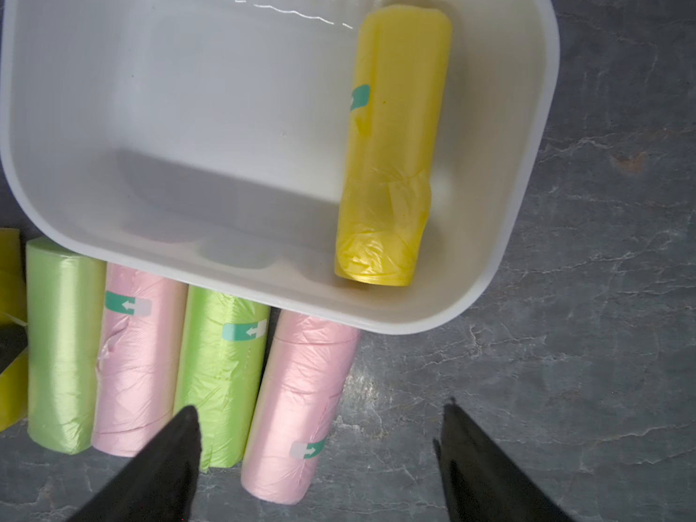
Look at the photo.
[request] If the yellow roll seen at (404,34) were nudged slightly to the left in the image, would the gap between it and the green roll seen at (66,276) in the photo shrink?
[reply] yes
[request] If a push sent the pink roll seen at (313,345) sliding toward the green roll seen at (66,276), which direction would it head from the camera's viewpoint, left or right?
[reply] left
